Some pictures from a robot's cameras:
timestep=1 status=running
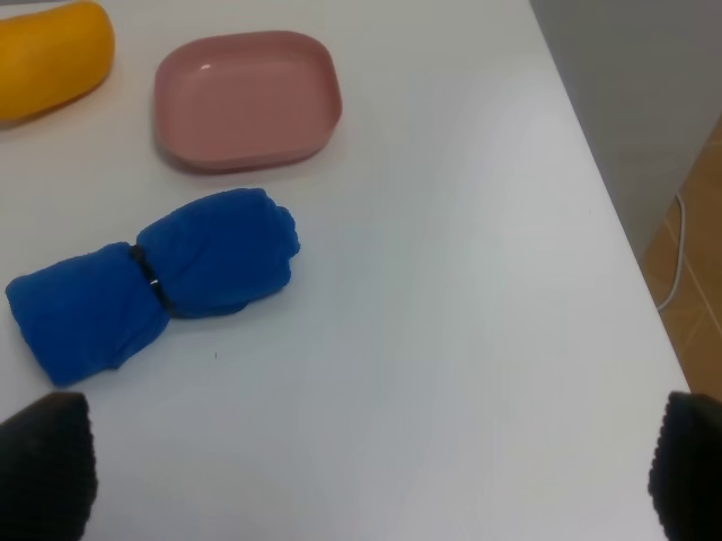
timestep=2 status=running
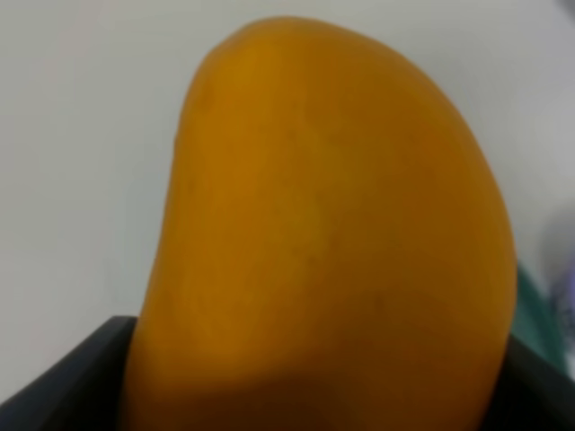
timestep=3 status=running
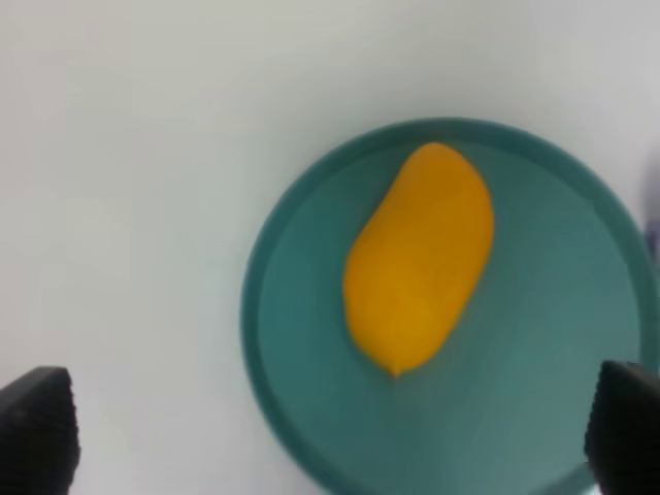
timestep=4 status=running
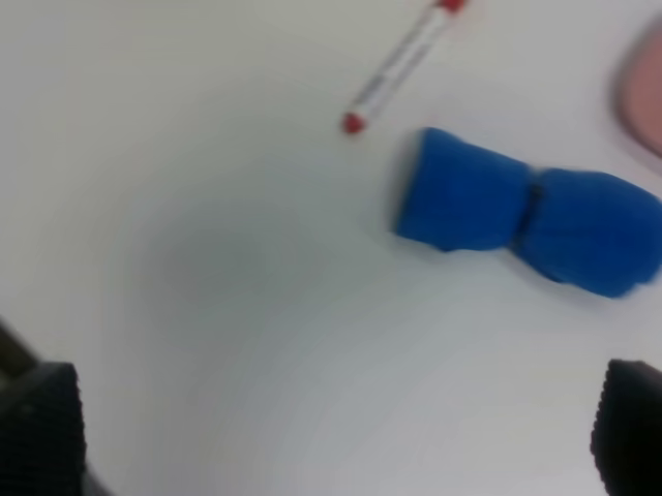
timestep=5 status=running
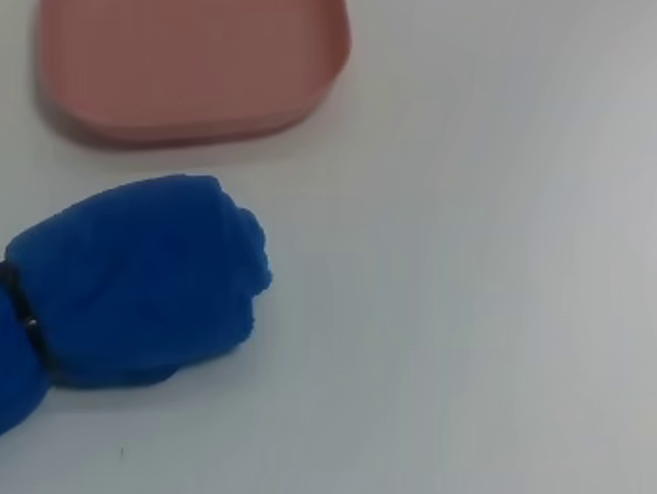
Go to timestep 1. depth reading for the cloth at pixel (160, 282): 15.4 inches
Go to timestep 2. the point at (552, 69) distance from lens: 14.4 inches
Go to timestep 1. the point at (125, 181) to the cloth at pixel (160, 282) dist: 5.1 inches
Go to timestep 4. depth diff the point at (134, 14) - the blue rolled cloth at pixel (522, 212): 2.9 inches
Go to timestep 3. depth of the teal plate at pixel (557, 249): 13.8 inches
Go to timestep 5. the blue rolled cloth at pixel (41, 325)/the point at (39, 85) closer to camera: the blue rolled cloth at pixel (41, 325)
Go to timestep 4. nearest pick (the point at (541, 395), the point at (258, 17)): the point at (541, 395)
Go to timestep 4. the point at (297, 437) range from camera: 14.5 inches
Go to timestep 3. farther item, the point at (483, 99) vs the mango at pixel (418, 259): the point at (483, 99)
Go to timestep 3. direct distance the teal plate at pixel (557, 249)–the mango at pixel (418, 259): 4.1 inches
